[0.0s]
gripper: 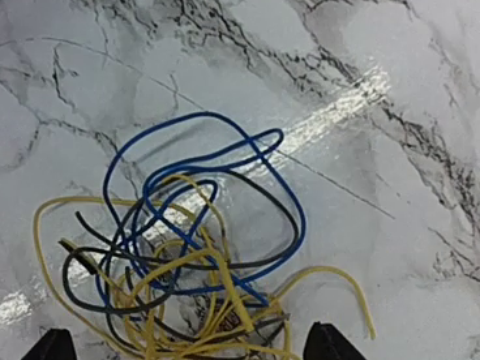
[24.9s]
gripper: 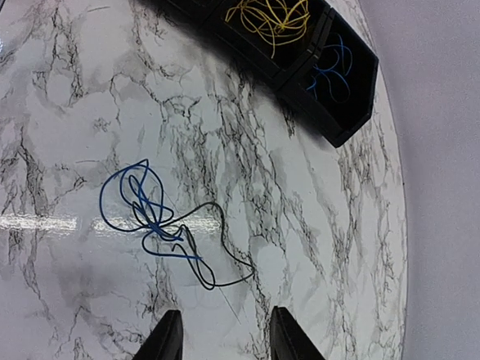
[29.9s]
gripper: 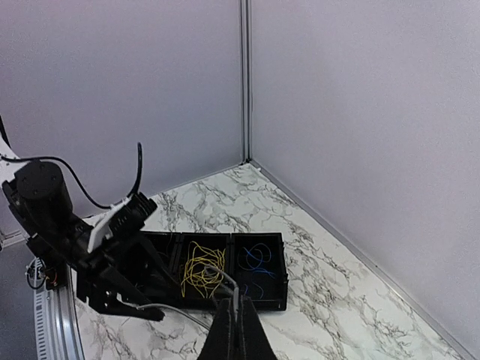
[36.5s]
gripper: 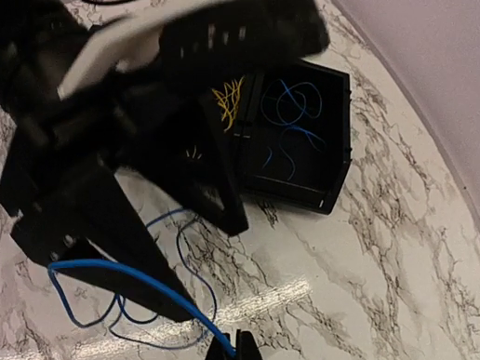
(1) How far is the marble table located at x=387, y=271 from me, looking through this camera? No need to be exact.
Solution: 0.37 m.
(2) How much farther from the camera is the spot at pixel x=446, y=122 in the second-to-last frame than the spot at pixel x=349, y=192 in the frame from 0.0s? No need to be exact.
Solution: 0.15 m.
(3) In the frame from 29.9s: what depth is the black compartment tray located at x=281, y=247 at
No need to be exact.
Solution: 0.57 m.
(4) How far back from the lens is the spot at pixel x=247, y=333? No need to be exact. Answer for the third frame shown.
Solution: 0.07 m.
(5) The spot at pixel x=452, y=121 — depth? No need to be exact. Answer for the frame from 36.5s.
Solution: 0.45 m.
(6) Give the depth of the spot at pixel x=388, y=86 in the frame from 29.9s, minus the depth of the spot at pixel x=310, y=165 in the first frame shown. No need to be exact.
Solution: 0.24 m.
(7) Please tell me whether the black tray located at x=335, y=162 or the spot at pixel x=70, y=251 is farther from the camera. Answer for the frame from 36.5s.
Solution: The black tray located at x=335, y=162.
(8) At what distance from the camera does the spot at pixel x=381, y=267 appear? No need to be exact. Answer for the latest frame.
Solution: 0.37 m.
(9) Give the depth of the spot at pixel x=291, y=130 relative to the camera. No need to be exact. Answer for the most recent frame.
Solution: 0.43 m.
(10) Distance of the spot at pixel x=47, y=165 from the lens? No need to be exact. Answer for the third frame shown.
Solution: 0.25 m.
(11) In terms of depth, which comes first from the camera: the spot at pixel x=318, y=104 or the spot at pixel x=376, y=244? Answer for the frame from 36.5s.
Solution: The spot at pixel x=376, y=244.
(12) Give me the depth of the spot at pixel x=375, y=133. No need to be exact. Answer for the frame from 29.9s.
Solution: 0.51 m.
